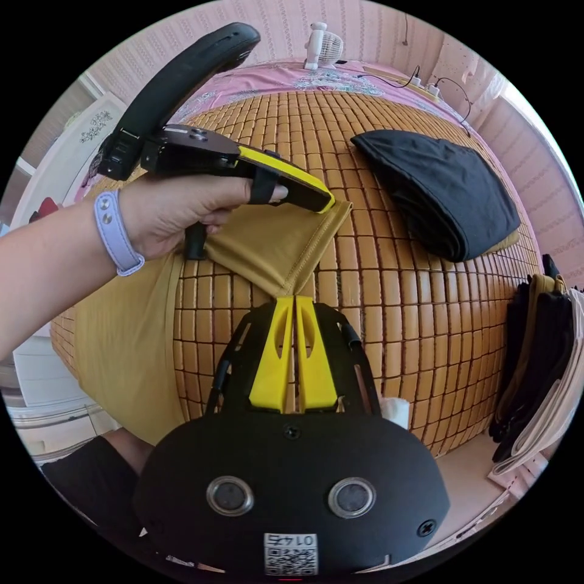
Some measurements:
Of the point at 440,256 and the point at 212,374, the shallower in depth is the point at 440,256.
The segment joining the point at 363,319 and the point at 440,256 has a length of 11.0 cm.
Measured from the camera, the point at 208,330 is 17.8 cm away.
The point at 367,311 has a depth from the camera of 16.5 cm.
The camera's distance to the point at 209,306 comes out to 18.1 cm.
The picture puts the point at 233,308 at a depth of 17.9 cm.
